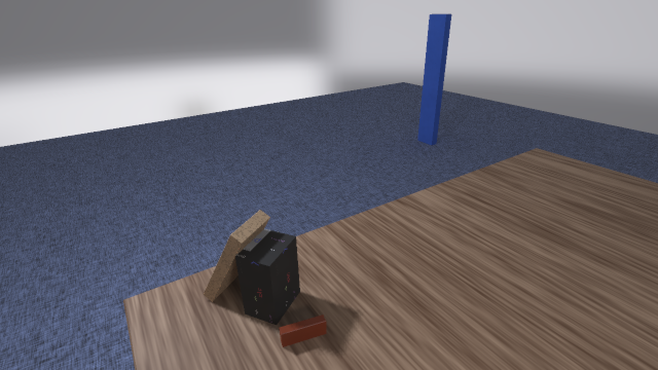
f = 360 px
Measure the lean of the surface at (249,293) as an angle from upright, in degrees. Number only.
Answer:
0
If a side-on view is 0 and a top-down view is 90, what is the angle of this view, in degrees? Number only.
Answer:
26
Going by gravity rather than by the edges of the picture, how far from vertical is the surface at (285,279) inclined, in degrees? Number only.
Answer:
0
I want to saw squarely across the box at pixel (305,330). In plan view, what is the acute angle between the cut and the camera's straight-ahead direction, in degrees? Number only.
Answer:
20
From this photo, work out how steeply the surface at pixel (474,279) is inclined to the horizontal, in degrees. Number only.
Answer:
0
